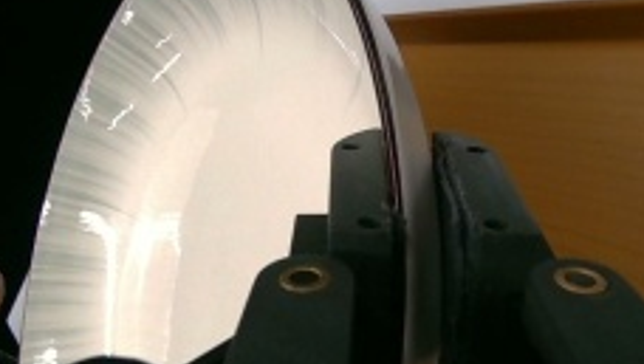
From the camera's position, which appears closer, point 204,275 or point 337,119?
point 337,119

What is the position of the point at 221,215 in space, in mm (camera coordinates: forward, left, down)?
(172, 27, 9)

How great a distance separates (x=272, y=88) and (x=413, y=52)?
103 mm

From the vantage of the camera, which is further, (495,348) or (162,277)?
(162,277)

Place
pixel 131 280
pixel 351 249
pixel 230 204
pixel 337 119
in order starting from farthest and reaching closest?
pixel 131 280 → pixel 230 204 → pixel 337 119 → pixel 351 249

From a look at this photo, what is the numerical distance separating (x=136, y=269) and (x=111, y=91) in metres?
0.057

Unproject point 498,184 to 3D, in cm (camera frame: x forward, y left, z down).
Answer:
(8.7, -2.5, 0.0)

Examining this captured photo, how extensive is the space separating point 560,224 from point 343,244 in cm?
11.6

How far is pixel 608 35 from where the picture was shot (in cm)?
17.5

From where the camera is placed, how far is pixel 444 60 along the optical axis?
22.8 centimetres

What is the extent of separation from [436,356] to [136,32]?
0.479 feet

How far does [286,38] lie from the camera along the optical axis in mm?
149

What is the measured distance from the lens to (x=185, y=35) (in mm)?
180

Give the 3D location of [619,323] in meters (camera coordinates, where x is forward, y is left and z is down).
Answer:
(0.060, -0.030, 0.014)

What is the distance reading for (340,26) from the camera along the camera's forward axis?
0.130 metres

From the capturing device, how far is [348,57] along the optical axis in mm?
127

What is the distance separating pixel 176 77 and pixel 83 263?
0.218 ft

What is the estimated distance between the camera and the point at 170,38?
0.601 feet

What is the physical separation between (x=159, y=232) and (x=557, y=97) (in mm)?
129

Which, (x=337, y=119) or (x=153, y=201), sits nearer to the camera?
(x=337, y=119)

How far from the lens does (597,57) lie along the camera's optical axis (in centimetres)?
17.7

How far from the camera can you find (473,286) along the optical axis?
74 millimetres

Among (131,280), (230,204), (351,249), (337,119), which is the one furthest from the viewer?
(131,280)
